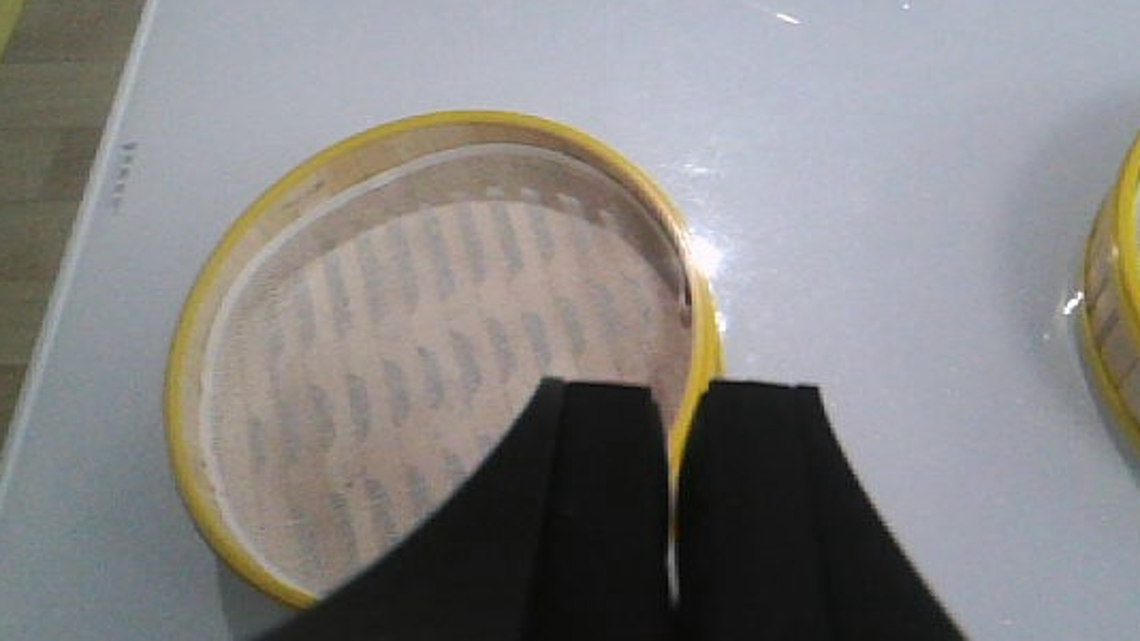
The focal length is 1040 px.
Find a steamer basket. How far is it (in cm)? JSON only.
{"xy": [449, 259], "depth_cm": 48.3}
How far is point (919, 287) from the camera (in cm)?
47.8
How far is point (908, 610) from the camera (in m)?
0.08
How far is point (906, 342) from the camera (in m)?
0.47
